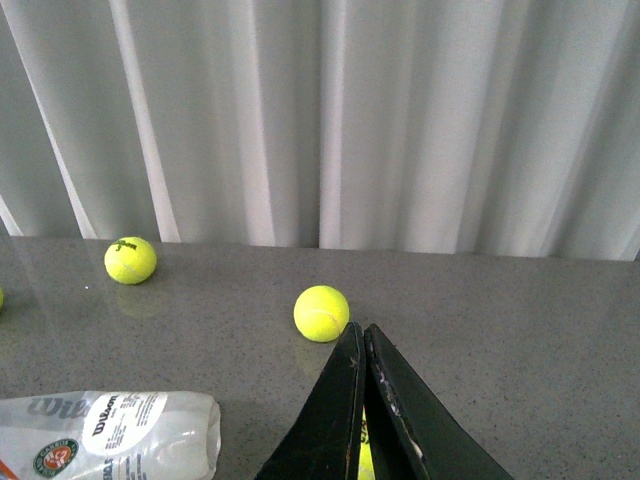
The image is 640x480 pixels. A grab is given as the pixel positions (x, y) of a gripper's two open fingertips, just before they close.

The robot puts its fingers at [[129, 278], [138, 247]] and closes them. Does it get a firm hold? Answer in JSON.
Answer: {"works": true}

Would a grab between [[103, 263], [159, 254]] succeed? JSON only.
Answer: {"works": true}

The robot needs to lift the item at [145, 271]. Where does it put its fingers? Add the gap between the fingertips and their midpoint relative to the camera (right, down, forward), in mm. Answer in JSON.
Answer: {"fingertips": [[100, 262], [163, 258]], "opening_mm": 88, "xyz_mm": [-275, 23, 579]}

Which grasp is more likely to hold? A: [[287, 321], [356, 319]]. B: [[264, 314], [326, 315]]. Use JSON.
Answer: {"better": "A", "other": "finger_hits_object"}

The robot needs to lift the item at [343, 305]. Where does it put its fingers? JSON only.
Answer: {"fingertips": [[290, 316], [352, 317]]}

